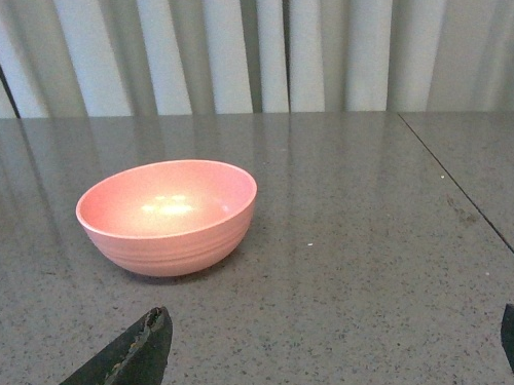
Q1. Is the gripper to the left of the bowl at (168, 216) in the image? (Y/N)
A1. N

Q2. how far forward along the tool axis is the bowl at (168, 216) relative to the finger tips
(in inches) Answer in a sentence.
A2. To be level with the bowl at (168, 216), the gripper must still advance 10 in.

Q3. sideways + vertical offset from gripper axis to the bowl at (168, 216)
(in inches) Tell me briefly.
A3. Go 5 in left and 4 in down.

